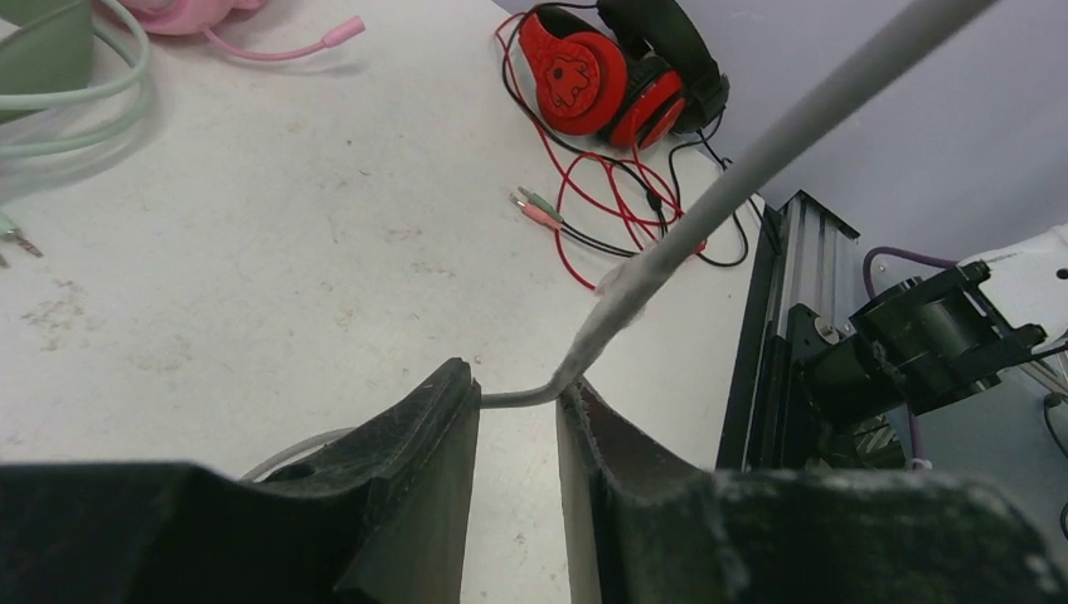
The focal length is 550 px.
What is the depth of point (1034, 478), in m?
0.55
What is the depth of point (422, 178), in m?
0.40
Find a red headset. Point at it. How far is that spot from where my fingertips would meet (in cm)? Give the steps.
Where the fingertips would meet: pixel (512, 370), depth ≈ 14.9 cm
Red headset: pixel (617, 95), depth ≈ 46.3 cm
Ahead = object depth − fingertip depth = 46.3 − 14.9 = 31.4 cm
Right of the fingertips ≈ 7.9 cm
Down from the fingertips ≈ -19.9 cm
Distance = √(ahead² + right² + down²) = √(31.4² + 7.9² + (-19.9)²) = 38.0 cm
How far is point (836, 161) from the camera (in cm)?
63.0
